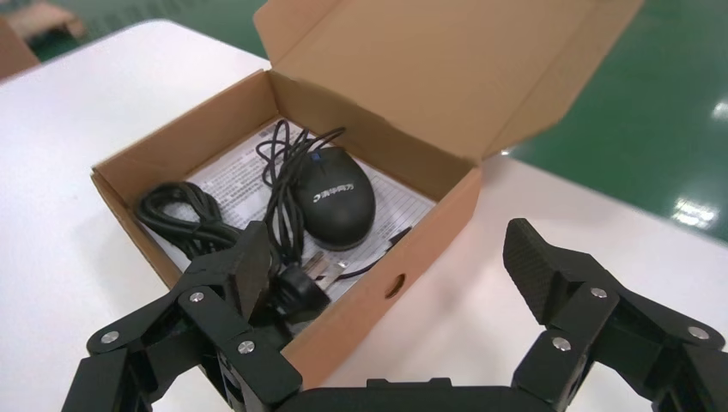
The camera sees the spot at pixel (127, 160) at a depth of 31.6 cm.
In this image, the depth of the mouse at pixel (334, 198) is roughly 27.7 cm.
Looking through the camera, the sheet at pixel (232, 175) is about 35.3 cm away.
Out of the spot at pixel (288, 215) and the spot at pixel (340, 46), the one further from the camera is the spot at pixel (340, 46).
